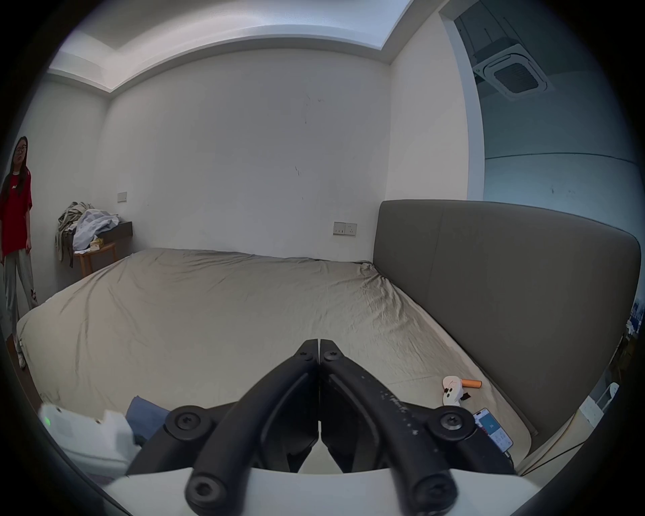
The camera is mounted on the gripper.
Question: please estimate depth for pixel (x=254, y=357)
A: 45.3 centimeters
B: 127.3 centimeters
C: 63.9 centimeters
D: 90.2 centimeters
Answer: A

Question: Check which of pixel (x=382, y=199) and pixel (x=342, y=321) is farther from the camera.
A: pixel (x=342, y=321)
B: pixel (x=382, y=199)
Answer: B

Question: Find the depth of pixel (x=362, y=169).
A: 129.7 centimeters
B: 234.1 centimeters
Answer: A

Question: Give me the depth of pixel (x=382, y=306).
A: 25.1 centimeters
B: 80.7 centimeters
C: 45.0 centimeters
D: 144.7 centimeters
Answer: B

Question: How much distance separates the camera from pixel (x=224, y=337)?
A: 50.2 centimeters
B: 185.5 centimeters
C: 96.5 centimeters
D: 26.1 centimeters
Answer: A

Question: What's the camera depth reading for pixel (x=367, y=305)?
A: 130.1 centimeters
B: 80.8 centimeters
Answer: B

Question: Straight-line distance, pixel (x=382, y=306) to pixel (x=367, y=305)?
A: 3.9 centimeters
B: 13.9 centimeters
C: 7.3 centimeters
D: 26.3 centimeters
Answer: C

